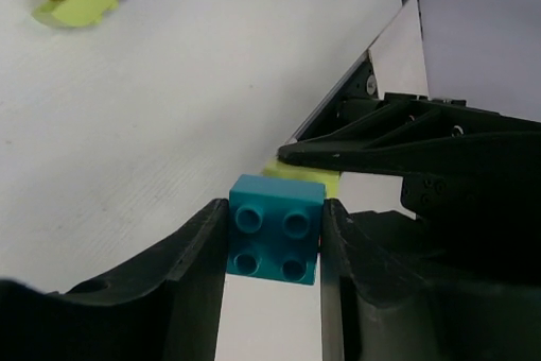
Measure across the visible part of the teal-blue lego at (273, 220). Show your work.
Real size ≈ 3.4 cm
Endpoints: (266, 279), (279, 179)
Apparent size = √((279 - 266)² + (279 - 179)²) = 101 px
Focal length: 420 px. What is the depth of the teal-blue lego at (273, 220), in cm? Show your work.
Distance = focal length · real size / apparent size = 420 · 3.4 / 101 = 14.1 cm
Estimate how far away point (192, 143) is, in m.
0.390
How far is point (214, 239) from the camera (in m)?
0.120
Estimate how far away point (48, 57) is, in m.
0.277
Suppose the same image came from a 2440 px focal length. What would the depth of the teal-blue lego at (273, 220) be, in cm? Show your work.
Distance = focal length · real size / apparent size = 2440 · 3.4 / 101 = 82.1 cm
